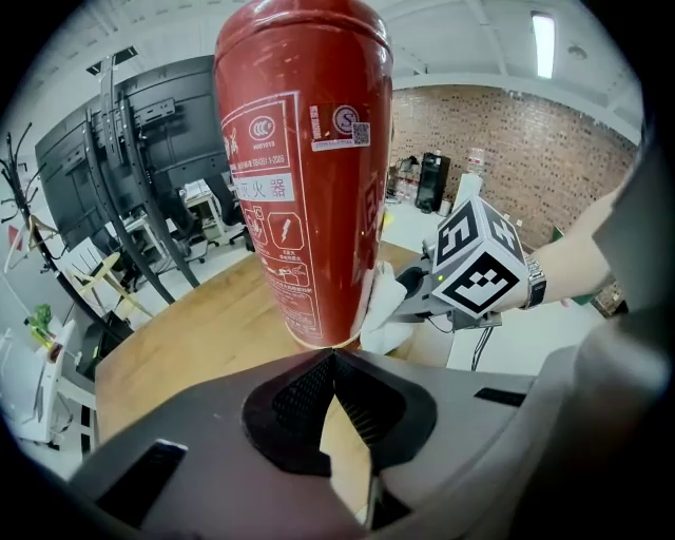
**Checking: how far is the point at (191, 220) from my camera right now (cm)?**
151.7 cm.

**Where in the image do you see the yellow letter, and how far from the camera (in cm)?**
No yellow letter in this image.

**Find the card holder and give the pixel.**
No card holder visible.

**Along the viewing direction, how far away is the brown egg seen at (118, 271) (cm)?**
Not visible.

